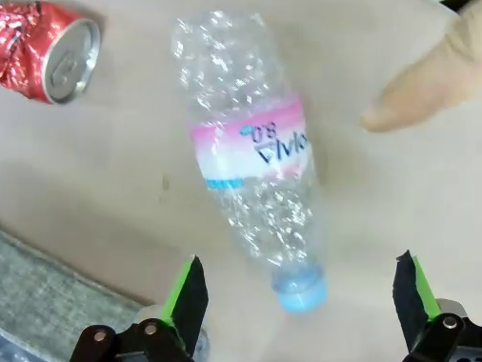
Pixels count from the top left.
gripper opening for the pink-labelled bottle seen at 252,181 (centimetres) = 6
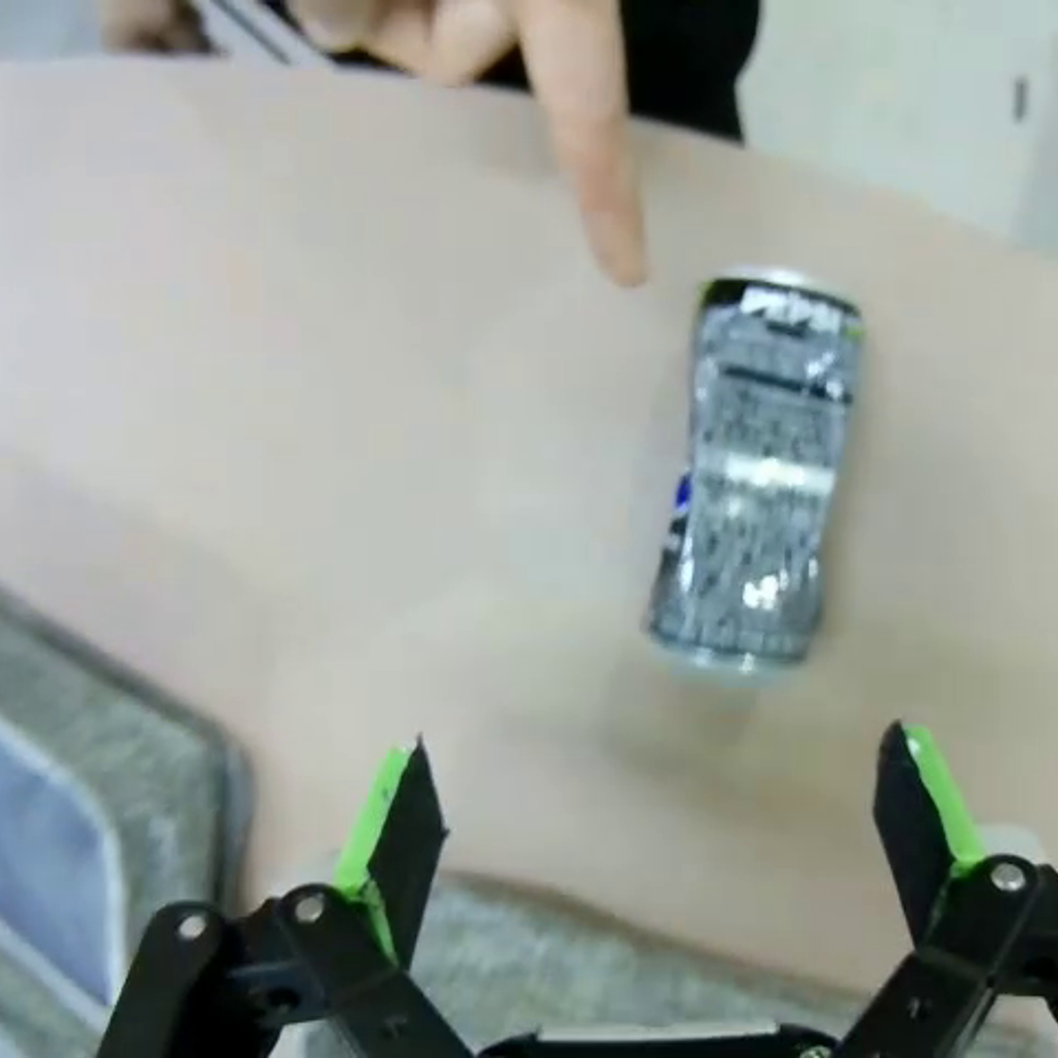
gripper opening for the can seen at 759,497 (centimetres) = 4
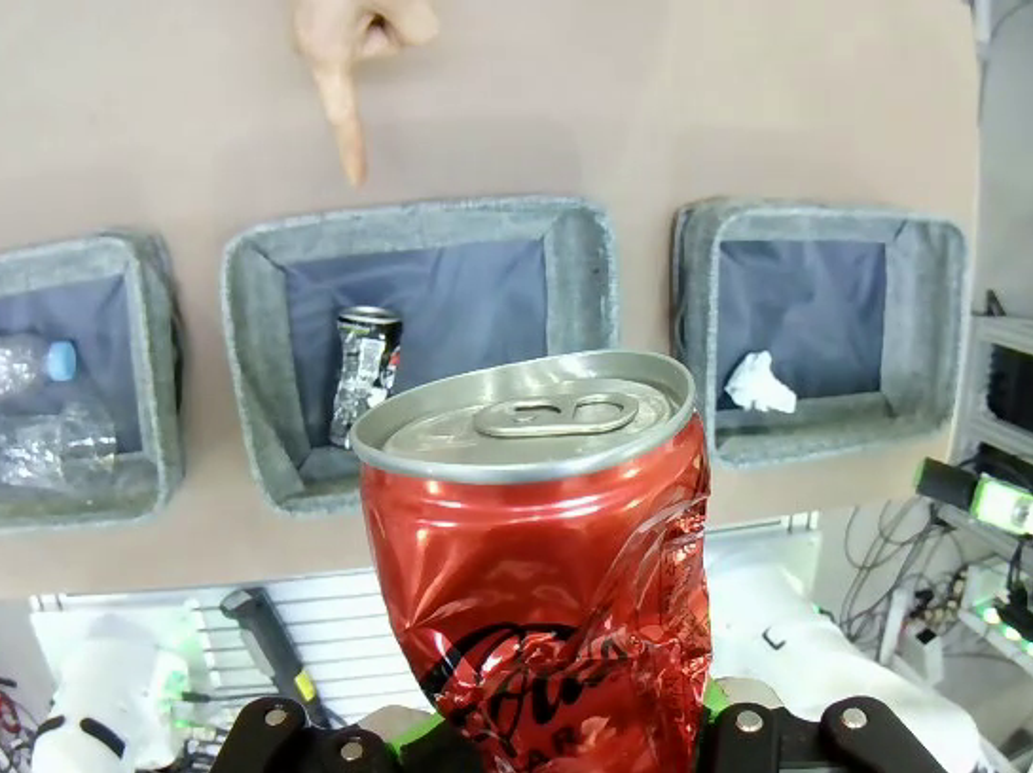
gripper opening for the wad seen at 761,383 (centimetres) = 5
